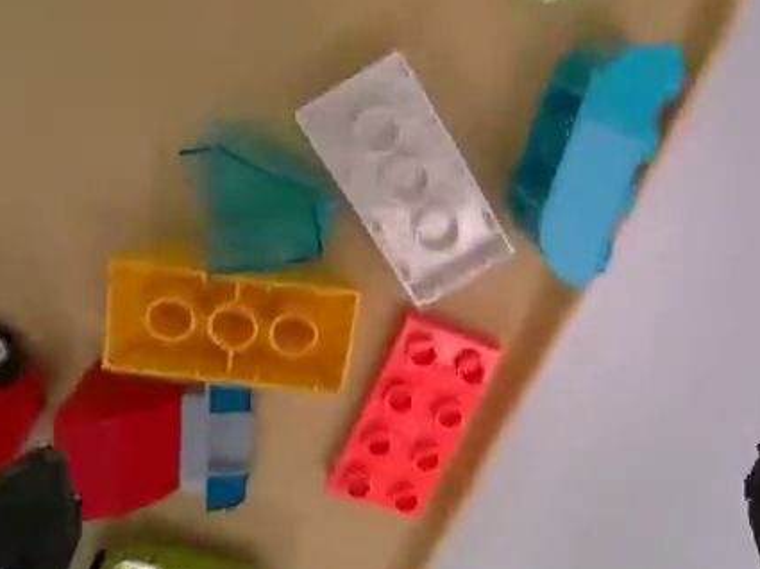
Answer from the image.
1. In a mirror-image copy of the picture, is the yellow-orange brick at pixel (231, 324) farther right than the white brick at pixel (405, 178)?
yes
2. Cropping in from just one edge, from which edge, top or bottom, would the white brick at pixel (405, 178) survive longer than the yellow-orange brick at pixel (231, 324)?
bottom
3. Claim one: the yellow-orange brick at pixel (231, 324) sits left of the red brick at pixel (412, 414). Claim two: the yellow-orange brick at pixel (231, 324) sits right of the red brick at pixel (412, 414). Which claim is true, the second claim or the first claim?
the first claim
